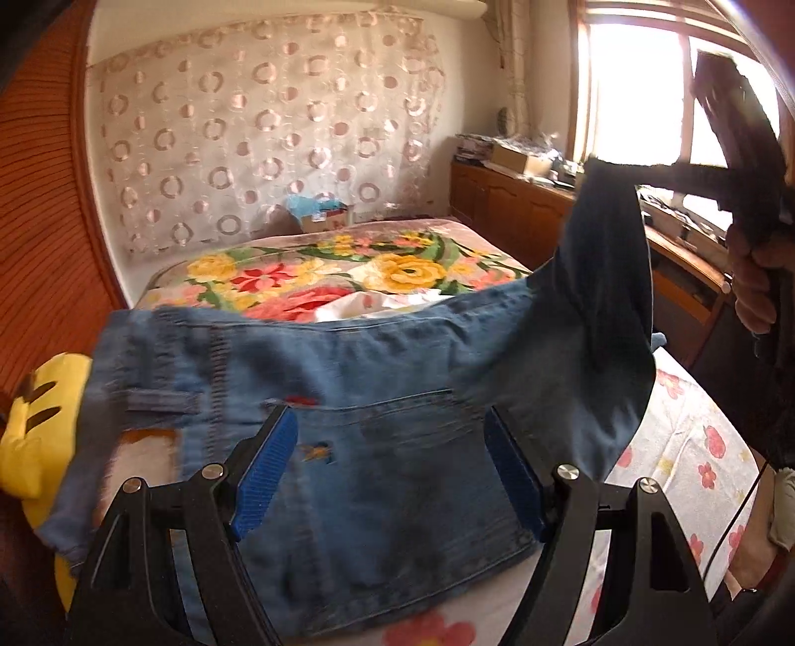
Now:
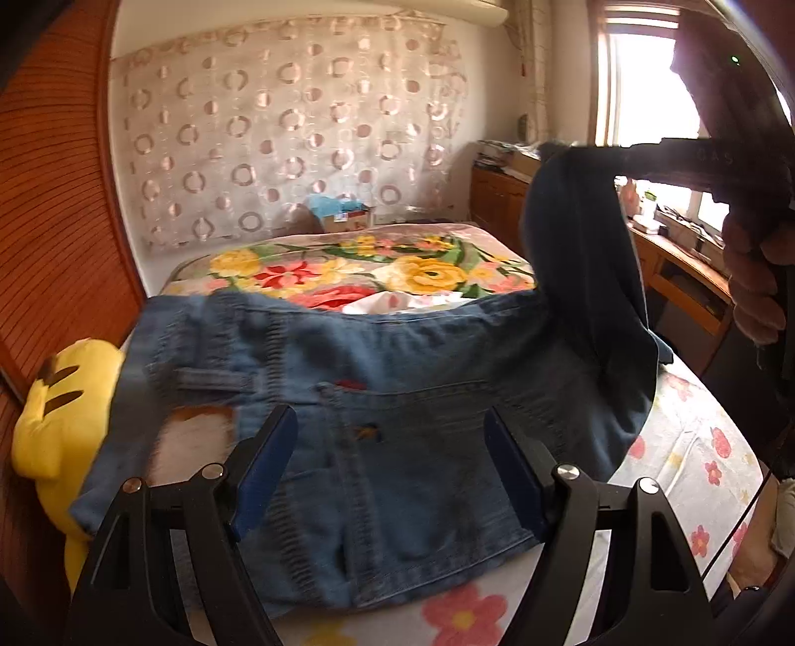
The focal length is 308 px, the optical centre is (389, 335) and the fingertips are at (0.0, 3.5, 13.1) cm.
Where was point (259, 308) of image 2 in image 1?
[201, 323]
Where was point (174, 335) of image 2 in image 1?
[124, 354]
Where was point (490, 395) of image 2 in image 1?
[456, 406]
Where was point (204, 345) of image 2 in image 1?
[150, 364]
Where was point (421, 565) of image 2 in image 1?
[377, 594]
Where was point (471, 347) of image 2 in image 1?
[436, 352]
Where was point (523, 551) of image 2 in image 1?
[493, 576]
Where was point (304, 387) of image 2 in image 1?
[251, 405]
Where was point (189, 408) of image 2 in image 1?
[136, 430]
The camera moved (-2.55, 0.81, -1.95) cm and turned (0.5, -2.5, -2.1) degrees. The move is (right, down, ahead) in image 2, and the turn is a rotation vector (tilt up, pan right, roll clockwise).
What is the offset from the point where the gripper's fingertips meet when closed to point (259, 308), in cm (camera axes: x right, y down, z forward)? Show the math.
Match in image 1: (201, 323)
Lens distortion: too large to triangulate
Estimated depth ≈ 20.7 cm
Right of the camera ≈ -9.3 cm
Down from the camera ≈ -2.0 cm
Offset = (right, down, depth) - fingertips = (-9.3, -2.0, 20.7) - (0.0, 3.5, 13.1) = (-9.3, -5.5, 7.6) cm
Between the fingers? no
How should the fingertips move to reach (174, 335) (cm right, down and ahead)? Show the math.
Match in image 1: (124, 354)
Lens distortion: too large to triangulate
Estimated depth ≈ 23.6 cm
Right of the camera ≈ -19.9 cm
Down from the camera ≈ 0.0 cm
Offset = (right, down, depth) - fingertips = (-19.9, 0.0, 23.6) - (0.0, 3.5, 13.1) = (-19.9, -3.5, 10.5) cm
Between the fingers? no
